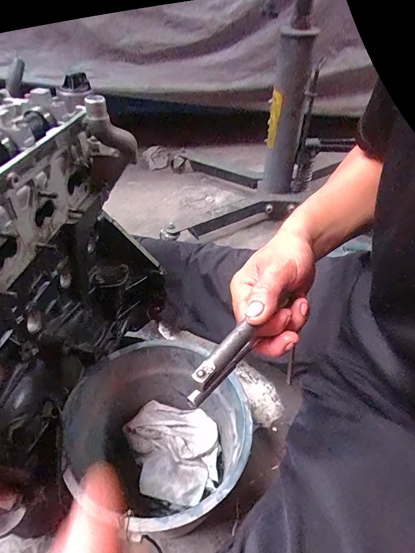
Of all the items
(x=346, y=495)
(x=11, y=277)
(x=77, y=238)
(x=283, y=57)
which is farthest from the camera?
(x=283, y=57)

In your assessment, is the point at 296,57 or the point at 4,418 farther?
the point at 296,57

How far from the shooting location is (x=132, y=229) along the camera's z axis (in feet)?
4.00

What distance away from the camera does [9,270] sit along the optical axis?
41.3cm

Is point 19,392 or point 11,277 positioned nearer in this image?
point 11,277

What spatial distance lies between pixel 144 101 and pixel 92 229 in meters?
1.09

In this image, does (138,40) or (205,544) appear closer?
(205,544)

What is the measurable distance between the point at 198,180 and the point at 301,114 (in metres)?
0.54

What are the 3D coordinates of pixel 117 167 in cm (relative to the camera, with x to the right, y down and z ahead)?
(-16.8, -20.2, 64.3)

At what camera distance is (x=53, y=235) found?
502 mm

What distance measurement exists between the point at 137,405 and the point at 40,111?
19.66 inches

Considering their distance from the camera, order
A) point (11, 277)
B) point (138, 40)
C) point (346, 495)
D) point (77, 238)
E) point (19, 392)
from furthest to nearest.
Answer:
point (138, 40) > point (77, 238) > point (19, 392) > point (11, 277) > point (346, 495)

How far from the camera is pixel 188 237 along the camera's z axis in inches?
44.15

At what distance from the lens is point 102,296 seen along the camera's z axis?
0.65 meters

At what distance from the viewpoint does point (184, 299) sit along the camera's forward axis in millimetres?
786

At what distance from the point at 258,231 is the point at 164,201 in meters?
0.40

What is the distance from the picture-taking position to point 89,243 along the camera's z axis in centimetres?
60.5

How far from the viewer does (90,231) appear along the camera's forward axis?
1.962ft

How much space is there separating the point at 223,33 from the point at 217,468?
1.71m

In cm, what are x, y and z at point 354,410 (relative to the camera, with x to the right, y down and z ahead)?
(15.2, 13.9, 35.8)

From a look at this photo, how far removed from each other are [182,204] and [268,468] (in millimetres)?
1016

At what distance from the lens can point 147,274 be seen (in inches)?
27.85

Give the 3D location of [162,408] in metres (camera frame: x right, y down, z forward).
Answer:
(-0.085, 0.252, 0.656)
